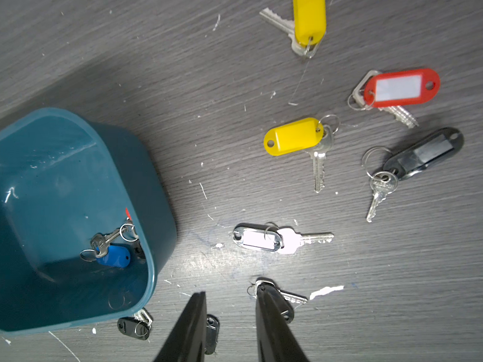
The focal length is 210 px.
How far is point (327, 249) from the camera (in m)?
0.192
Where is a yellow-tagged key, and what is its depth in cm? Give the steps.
Position in the image: (297, 135)
Edge pixels: (264, 146), (323, 128)
Apparent size = sqrt((323 - 264)^2 + (146 - 128)^2) = 62 px
Actual size: about 5.0 cm
Depth = focal length * actual size / apparent size = 210 * 5.0 / 62 = 16.9 cm
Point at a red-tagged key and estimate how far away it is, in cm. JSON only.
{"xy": [412, 87], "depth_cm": 15.0}
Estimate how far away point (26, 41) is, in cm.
21.8
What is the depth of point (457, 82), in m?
0.146
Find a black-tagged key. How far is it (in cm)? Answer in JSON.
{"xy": [442, 143], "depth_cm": 14.0}
